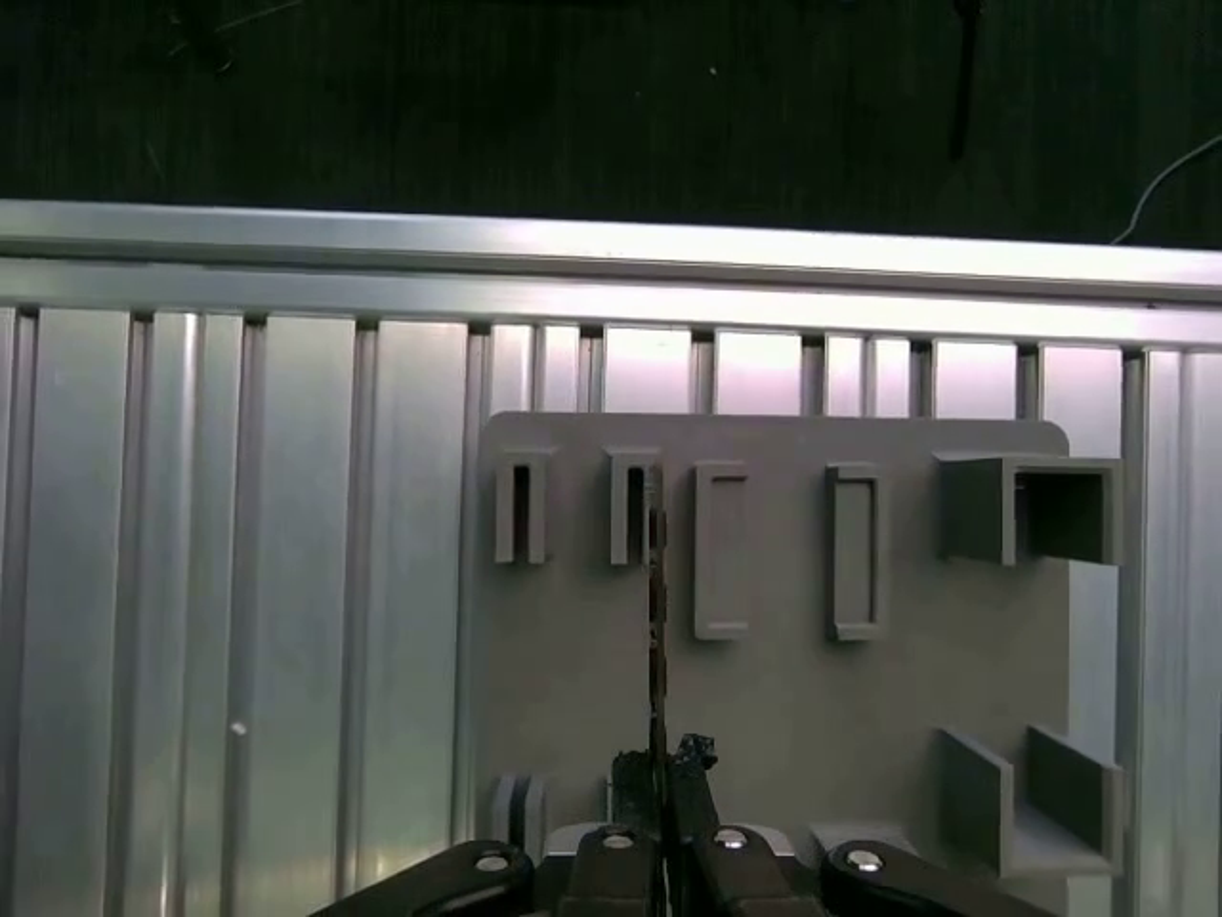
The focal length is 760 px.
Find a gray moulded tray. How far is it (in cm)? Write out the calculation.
Pixel: (867, 635)
Edge pixels: (471, 640), (1066, 650)
Size in the image = √((1066 − 471)² + (650 − 640)²) = 595 px
True size ≈ 20.9 cm
Depth = focal length × true size ÷ size in the image = 760 × 20.9 ÷ 595 = 26.7 cm
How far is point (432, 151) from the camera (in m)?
1.077
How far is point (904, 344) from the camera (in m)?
0.272
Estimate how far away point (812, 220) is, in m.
1.092
